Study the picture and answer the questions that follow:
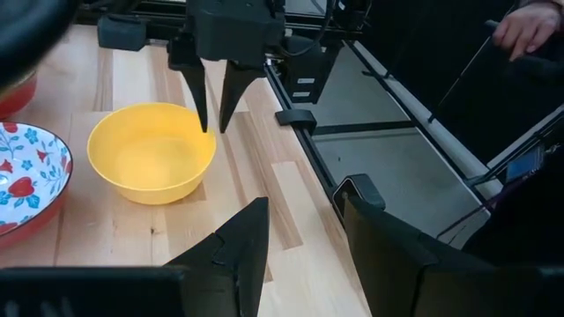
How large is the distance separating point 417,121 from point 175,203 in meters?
2.059

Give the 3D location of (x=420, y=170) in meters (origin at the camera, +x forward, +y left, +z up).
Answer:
(1.717, -0.827, -0.055)

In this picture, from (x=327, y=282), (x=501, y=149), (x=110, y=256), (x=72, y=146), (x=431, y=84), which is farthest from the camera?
(x=431, y=84)

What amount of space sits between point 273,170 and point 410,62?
88.40 inches

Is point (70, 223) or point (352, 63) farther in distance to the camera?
point (352, 63)

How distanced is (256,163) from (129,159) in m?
0.145

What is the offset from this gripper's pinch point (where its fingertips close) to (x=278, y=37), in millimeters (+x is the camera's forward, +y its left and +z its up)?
(92, 14, 107)

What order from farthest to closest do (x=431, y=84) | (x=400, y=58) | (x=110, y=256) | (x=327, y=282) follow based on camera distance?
(x=400, y=58)
(x=431, y=84)
(x=327, y=282)
(x=110, y=256)

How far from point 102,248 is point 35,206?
0.071m

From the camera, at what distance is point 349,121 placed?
1.869 meters

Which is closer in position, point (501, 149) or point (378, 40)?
point (501, 149)

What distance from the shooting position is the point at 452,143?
6.349 feet

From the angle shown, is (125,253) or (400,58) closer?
(125,253)

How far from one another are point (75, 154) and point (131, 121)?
0.070 meters

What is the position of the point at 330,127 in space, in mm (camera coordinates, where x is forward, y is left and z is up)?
(1776, -292, 212)

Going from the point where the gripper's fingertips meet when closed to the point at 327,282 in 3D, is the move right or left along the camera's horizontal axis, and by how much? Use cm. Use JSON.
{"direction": "right", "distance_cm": 3.3}

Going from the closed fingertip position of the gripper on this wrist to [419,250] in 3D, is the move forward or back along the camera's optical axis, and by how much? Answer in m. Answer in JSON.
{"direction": "back", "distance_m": 0.044}

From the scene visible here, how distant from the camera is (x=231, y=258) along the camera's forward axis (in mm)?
61

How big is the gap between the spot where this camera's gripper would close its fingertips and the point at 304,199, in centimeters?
23.3

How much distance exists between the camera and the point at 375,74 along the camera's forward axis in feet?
7.806

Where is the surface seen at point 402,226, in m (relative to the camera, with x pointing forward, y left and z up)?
(0.078, -0.033, -0.018)

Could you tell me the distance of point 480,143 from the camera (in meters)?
1.823

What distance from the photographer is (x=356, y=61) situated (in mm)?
2472

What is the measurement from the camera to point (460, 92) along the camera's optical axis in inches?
74.82

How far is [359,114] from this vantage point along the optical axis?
1.945m

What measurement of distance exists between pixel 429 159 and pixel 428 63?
2.529 feet

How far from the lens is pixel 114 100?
371 millimetres
